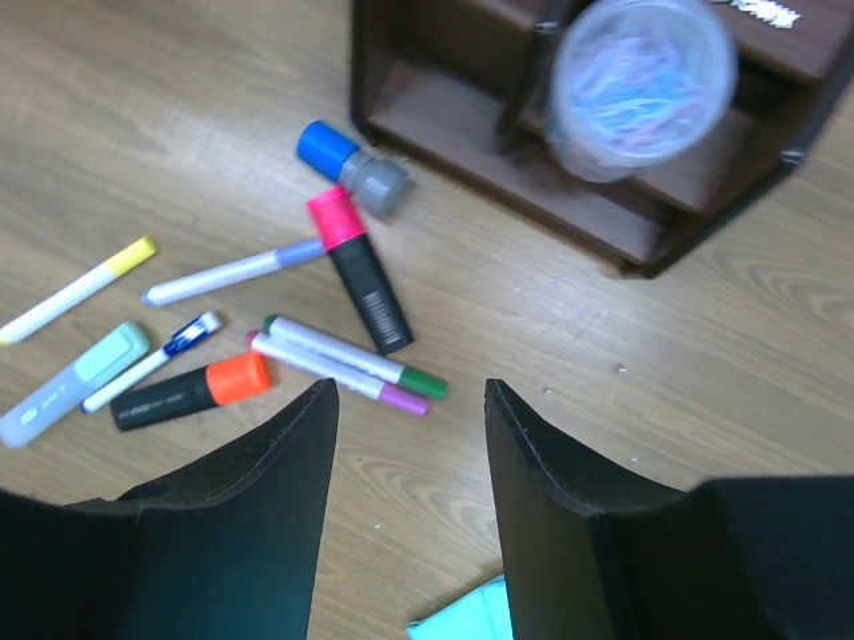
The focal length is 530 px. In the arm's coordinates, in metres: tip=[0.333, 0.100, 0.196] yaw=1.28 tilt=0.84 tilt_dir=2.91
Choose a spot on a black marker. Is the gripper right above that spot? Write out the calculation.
Black marker: at (363, 283)
Where the gripper would land: (441, 344)
Error right in the image ≈ -0.046 m
Error up in the image ≈ 0.038 m
Image right, in the arm's axes = (cos(yaw), sin(yaw)) = (cos(1.28), sin(1.28)) = (0.287, 0.958)
Image up, in the arm's axes = (-sin(yaw), cos(yaw)) = (-0.958, 0.287)
Move = error right × image right + error up × image up = -0.046 × (0.287, 0.958) + 0.038 × (-0.958, 0.287) = (-0.050, -0.033) m
New position = tip + move = (0.333, 0.100) + (-0.050, -0.033) = (0.283, 0.067) m
Distance to move = √((-0.050)² + (-0.033)²) = 0.060 m
Lined up (within 0.02 m)? 0.060 ≥ 0.02, so no
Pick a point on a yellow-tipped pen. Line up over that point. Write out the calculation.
Yellow-tipped pen: at (78, 288)
Where the gripper would land: (441, 344)
Error right in the image ≈ -0.235 m
Error up in the image ≈ 0.038 m
Image right, in the arm's axes = (cos(yaw), sin(yaw)) = (cos(1.28), sin(1.28)) = (0.287, 0.958)
Image up, in the arm's axes = (-sin(yaw), cos(yaw)) = (-0.958, 0.287)
Move = error right × image right + error up × image up = -0.235 × (0.287, 0.958) + 0.038 × (-0.958, 0.287) = (-0.104, -0.214) m
New position = tip + move = (0.333, 0.100) + (-0.104, -0.214) = (0.229, -0.114) m
Distance to move = √((-0.104)² + (-0.214)²) = 0.238 m
Lined up already (within 0.02 m)? 0.238 ≥ 0.02, so no
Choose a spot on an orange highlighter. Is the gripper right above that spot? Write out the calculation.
Orange highlighter: at (194, 390)
Where the gripper would land: (441, 344)
Error right in the image ≈ -0.155 m
Error up in the image ≈ -0.027 m
Image right, in the arm's axes = (cos(yaw), sin(yaw)) = (cos(1.28), sin(1.28)) = (0.287, 0.958)
Image up, in the arm's axes = (-sin(yaw), cos(yaw)) = (-0.958, 0.287)
Move = error right × image right + error up × image up = -0.155 × (0.287, 0.958) + (-0.027) × (-0.958, 0.287) = (-0.019, -0.156) m
New position = tip + move = (0.333, 0.100) + (-0.019, -0.156) = (0.314, -0.056) m
Distance to move = √((-0.019)² + (-0.156)²) = 0.157 m
Lined up (within 0.02 m)? 0.157 ≥ 0.02, so no
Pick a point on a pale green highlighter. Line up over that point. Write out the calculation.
Pale green highlighter: at (74, 383)
Where the gripper would land: (441, 344)
Error right in the image ≈ -0.236 m
Error up in the image ≈ -0.023 m
Image right, in the arm's axes = (cos(yaw), sin(yaw)) = (cos(1.28), sin(1.28)) = (0.287, 0.958)
Image up, in the arm's axes = (-sin(yaw), cos(yaw)) = (-0.958, 0.287)
Move = error right × image right + error up × image up = -0.236 × (0.287, 0.958) + (-0.023) × (-0.958, 0.287) = (-0.046, -0.233) m
New position = tip + move = (0.333, 0.100) + (-0.046, -0.233) = (0.287, -0.133) m
Distance to move = √((-0.046)² + (-0.233)²) = 0.237 m
Lined up already (within 0.02 m)? 0.237 ≥ 0.02, so no
